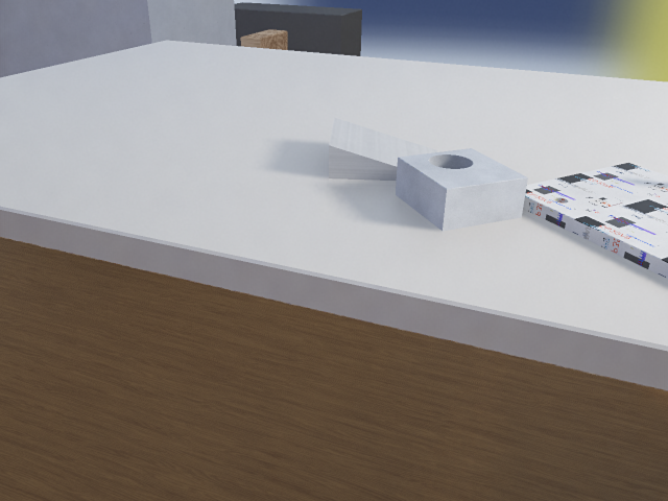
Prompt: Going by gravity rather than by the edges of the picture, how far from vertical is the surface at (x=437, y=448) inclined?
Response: ~90°

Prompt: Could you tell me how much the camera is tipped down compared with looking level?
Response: ~27°

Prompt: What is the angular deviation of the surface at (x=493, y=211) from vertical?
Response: ~0°

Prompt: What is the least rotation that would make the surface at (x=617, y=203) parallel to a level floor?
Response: ~0°

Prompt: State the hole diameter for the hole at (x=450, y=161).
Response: ~3.7 centimetres

